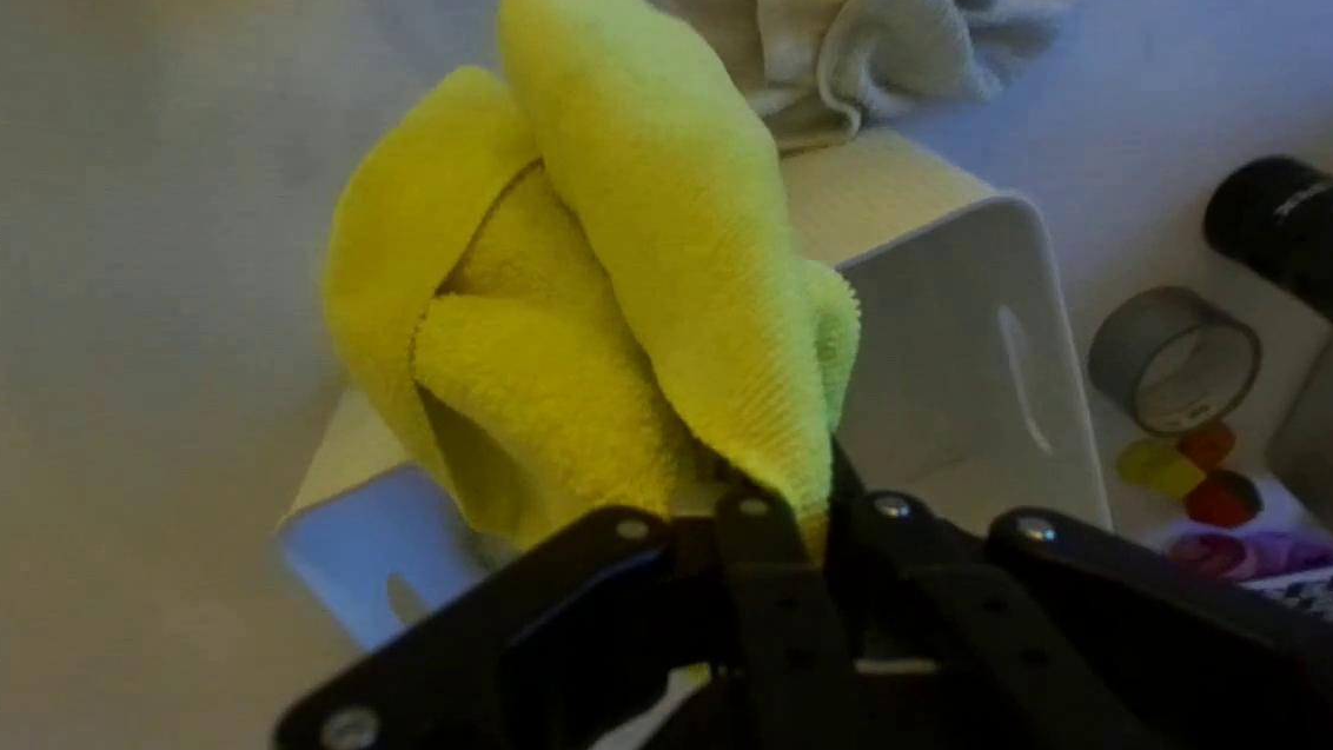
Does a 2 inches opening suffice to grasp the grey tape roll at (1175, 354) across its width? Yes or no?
No.
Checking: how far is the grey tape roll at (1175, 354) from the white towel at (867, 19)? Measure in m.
~0.314 meters.
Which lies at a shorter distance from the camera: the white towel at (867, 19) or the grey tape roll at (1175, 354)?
The white towel.
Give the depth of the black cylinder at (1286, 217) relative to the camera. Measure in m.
~0.500 meters.
